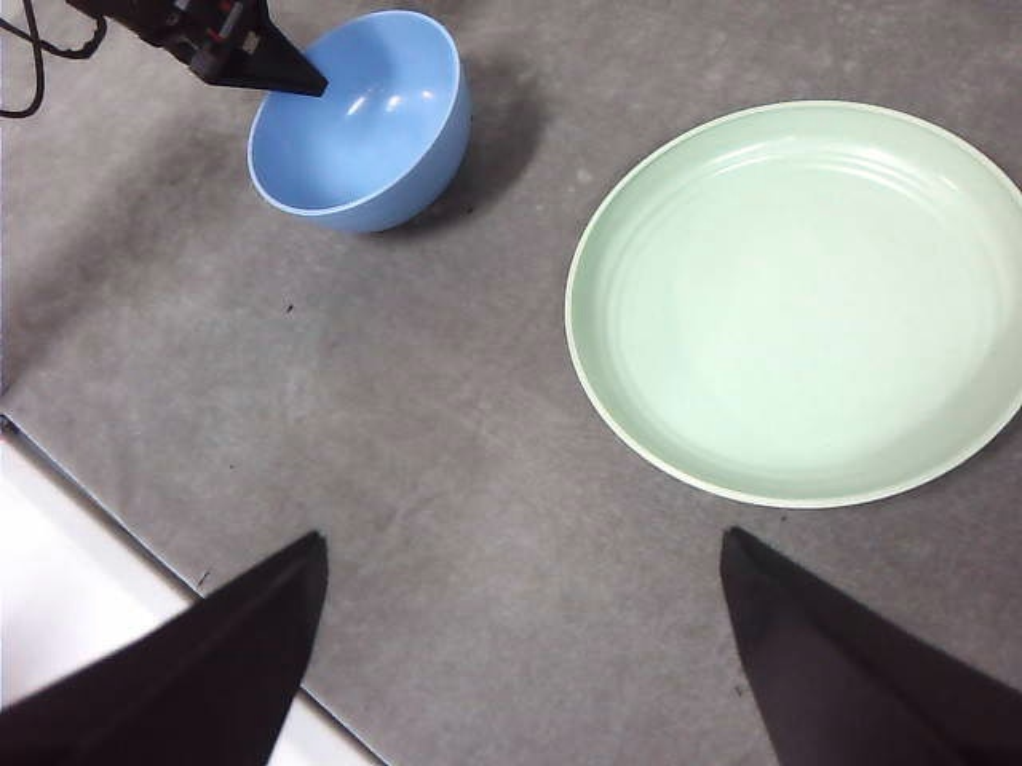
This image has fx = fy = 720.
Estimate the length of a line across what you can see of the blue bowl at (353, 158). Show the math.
Actual size: about 13.0 cm
Edge pixels: (292, 213), (450, 35)
Size in pixels = sqrt((450 - 292)^2 + (213 - 35)^2) = 238 px
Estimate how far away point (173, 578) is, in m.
0.381
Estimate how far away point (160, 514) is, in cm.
39.6
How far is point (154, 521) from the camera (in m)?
0.395
